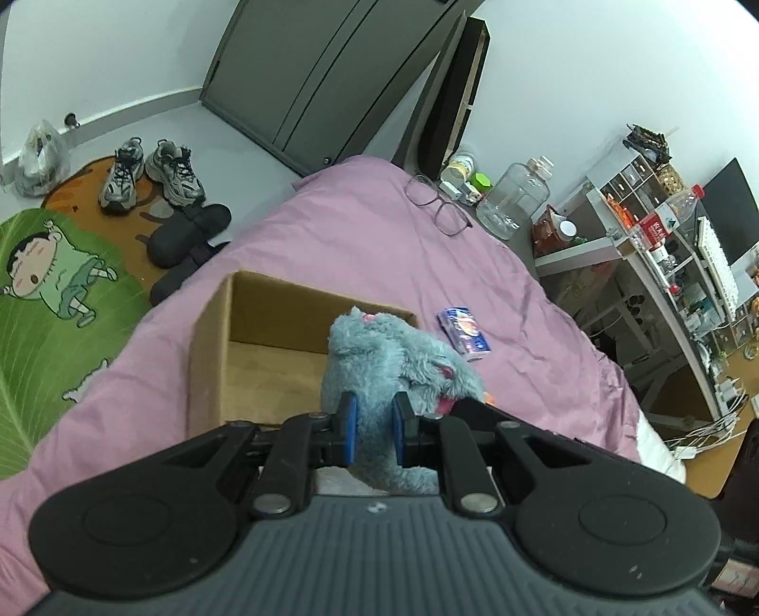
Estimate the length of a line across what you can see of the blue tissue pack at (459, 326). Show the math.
Physical span ≈ 7.5 cm
Edge pixels: (449, 308), (477, 358)
Span in pixels = sqrt((477 - 449)^2 + (358 - 308)^2) = 57 px
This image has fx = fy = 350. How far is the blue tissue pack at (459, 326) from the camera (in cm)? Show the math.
Distance from the camera = focal length * physical span / span in pixels = 350 * 7.5 / 57 = 46.1 cm
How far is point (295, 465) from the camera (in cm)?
7.0
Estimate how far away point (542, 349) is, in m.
0.565
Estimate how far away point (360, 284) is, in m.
0.412
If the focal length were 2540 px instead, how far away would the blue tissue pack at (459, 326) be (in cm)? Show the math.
Distance from the camera = focal length * physical span / span in pixels = 2540 * 7.5 / 57 = 334.2 cm
